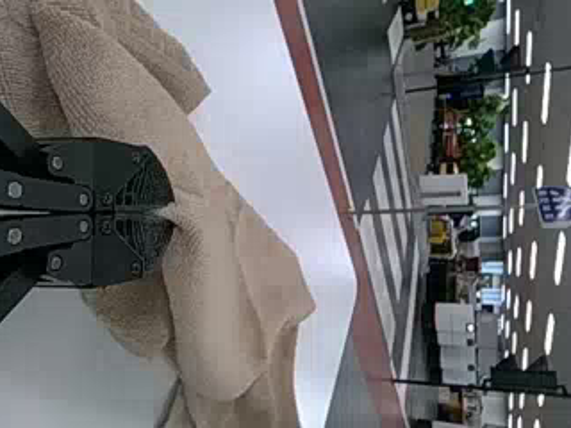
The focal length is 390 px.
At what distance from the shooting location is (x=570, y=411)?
5826mm

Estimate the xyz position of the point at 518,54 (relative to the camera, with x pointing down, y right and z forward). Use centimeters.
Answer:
(-238.0, 346.5, 553.6)

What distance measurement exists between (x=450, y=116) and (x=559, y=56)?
20.081 ft

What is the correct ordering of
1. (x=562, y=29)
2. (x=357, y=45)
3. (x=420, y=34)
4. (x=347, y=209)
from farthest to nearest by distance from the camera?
1. (x=420, y=34)
2. (x=562, y=29)
3. (x=357, y=45)
4. (x=347, y=209)

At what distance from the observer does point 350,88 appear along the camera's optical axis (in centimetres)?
390.2

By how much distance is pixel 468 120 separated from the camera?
12.301 metres

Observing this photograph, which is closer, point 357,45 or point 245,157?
point 245,157

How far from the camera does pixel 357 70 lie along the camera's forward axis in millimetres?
4177

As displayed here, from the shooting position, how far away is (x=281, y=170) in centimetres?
50.9

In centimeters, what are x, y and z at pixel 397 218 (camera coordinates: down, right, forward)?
(6.9, 171.5, 586.6)

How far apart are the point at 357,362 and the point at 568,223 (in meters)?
2.259

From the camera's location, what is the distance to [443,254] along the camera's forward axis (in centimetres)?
868.0

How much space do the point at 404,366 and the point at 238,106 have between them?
634.7cm

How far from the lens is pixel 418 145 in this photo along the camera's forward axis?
331.92 inches

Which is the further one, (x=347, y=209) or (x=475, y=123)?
(x=475, y=123)

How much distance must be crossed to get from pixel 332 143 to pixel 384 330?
108.03 inches

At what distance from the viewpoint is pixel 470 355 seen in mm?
7617

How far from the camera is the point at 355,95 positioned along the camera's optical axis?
4077 mm

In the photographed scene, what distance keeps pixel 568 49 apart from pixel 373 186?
4.439m

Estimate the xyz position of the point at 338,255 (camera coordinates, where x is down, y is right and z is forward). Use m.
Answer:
(0.075, 0.095, 0.693)

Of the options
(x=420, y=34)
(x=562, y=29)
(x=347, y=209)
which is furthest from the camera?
(x=420, y=34)

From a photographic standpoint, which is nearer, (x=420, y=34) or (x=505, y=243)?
(x=420, y=34)

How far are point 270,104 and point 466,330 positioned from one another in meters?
8.255
